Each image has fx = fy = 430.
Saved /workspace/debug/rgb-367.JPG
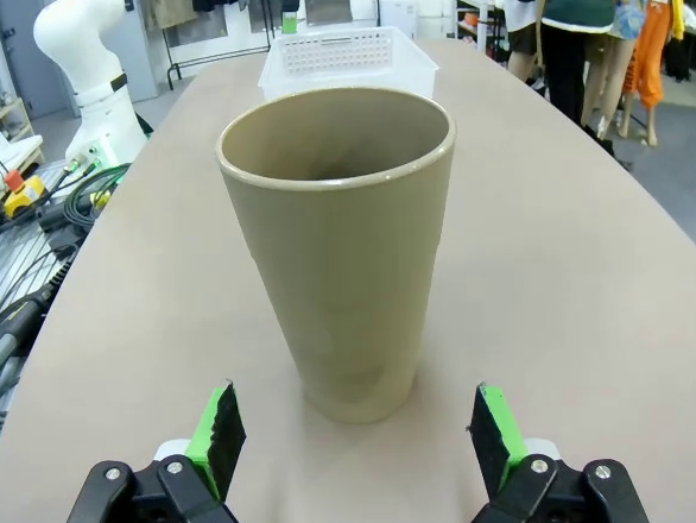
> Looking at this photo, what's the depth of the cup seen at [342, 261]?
13.7 cm
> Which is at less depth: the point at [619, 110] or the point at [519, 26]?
the point at [519, 26]
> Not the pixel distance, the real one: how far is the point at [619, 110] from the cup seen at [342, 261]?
316.2 cm
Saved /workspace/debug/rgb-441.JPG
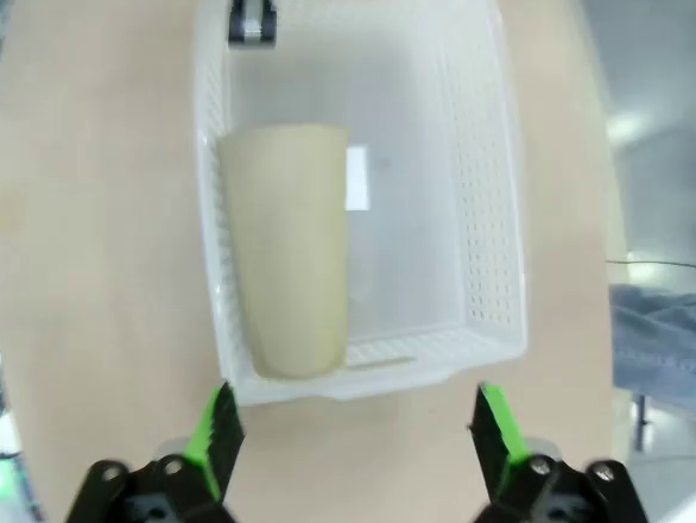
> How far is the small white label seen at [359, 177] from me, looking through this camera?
34.4 cm
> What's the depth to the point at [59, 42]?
29.0 cm
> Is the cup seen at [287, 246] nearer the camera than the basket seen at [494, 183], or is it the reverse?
the cup
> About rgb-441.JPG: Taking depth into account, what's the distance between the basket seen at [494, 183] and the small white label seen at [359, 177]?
10.8 cm
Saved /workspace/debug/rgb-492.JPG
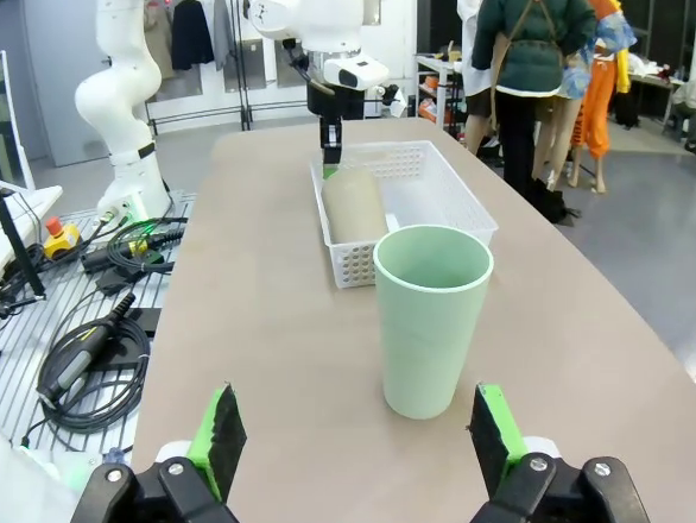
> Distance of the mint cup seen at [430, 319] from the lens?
28.8 cm
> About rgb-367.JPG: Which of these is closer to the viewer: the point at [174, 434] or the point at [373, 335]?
the point at [373, 335]
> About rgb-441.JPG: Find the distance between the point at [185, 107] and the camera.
31.6 cm
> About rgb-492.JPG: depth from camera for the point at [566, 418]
35.6 cm
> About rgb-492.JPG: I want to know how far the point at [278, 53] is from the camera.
369.9 cm
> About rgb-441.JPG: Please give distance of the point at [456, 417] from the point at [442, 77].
30.7 cm
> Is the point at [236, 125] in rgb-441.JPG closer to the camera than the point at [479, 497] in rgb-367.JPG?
no
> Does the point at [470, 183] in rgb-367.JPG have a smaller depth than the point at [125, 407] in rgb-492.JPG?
yes
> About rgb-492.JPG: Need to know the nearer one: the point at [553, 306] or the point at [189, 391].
the point at [189, 391]
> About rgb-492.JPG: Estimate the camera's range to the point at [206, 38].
345.2 cm
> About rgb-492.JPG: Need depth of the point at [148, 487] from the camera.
8.9 cm
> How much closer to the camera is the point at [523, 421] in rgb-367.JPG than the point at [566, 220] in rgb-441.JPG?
16.9 cm
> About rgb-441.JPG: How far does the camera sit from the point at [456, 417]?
35.9 cm
